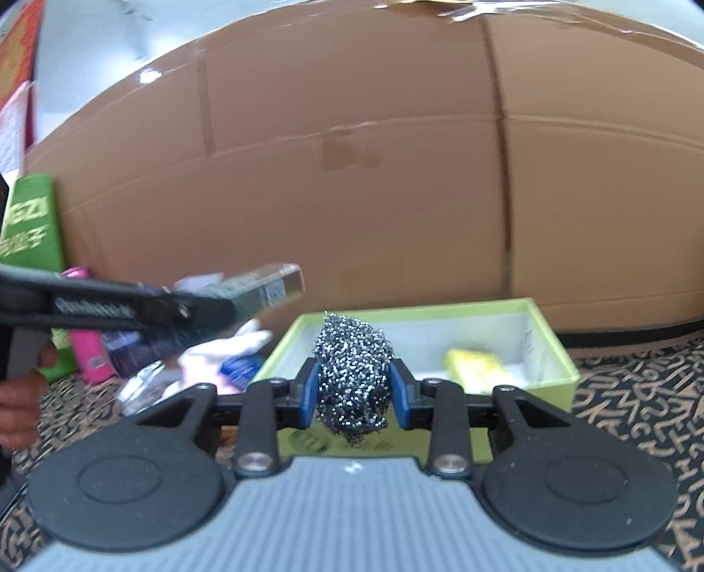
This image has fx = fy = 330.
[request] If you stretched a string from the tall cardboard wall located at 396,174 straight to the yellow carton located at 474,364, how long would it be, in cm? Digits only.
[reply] 22.6
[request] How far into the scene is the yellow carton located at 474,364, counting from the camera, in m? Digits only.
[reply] 0.345
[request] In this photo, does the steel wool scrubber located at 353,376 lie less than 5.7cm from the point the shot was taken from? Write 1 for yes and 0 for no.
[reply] 0
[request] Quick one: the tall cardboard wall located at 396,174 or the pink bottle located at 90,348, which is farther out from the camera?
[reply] pink bottle
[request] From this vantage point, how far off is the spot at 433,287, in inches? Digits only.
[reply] 15.0
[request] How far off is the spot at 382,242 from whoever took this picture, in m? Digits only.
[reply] 0.375
